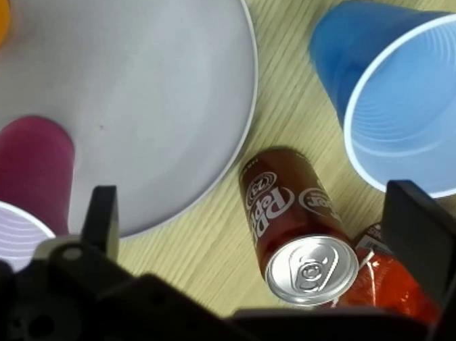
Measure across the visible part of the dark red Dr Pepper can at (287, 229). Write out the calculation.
True size ≈ 5.2 cm
Edges: (253, 244), (333, 210)
Size in pixels = √((333 - 253)² + (244 - 210)²) = 87 px
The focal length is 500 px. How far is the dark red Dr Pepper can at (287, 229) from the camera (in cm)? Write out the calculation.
Depth = focal length · true size / size in pixels = 500 · 5.2 / 87 = 29.9 cm
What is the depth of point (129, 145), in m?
0.36
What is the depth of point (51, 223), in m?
0.26
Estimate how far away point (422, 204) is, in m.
0.14
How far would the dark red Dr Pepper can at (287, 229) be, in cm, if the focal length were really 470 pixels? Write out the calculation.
Depth = focal length · true size / size in pixels = 470 · 5.2 / 87 = 28.1 cm
